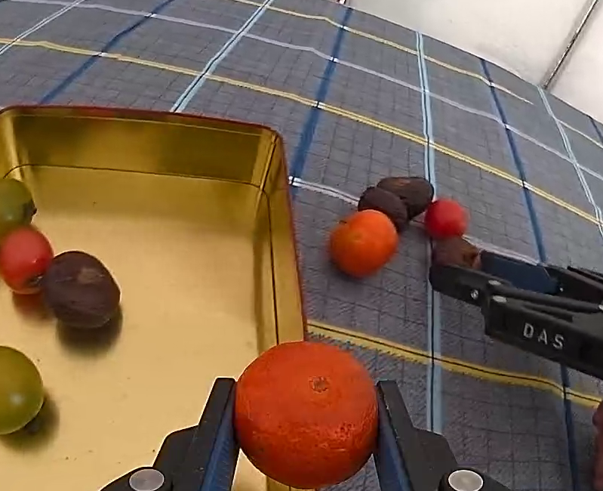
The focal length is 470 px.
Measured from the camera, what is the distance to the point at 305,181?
319 mm

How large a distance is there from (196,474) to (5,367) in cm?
12.6

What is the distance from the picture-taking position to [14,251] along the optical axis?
19.1 centimetres

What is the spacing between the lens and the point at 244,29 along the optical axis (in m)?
0.466

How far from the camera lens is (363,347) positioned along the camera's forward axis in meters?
0.243

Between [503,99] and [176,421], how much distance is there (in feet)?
1.758

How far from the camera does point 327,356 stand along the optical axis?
0.109 meters

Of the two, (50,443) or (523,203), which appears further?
(523,203)

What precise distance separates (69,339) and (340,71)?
14.40 inches

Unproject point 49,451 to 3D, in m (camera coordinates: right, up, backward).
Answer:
(-0.110, -0.087, -0.165)

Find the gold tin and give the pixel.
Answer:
(279, 183)

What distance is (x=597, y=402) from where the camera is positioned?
0.844 ft

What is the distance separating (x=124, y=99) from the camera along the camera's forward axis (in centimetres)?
33.3

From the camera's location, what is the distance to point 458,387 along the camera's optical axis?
241 mm

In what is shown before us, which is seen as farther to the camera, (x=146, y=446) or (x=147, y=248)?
(x=147, y=248)

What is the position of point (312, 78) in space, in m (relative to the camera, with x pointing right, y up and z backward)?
(0.011, 0.158, -0.422)

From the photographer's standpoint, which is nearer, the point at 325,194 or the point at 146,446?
the point at 146,446

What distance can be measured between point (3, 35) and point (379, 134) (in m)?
0.391
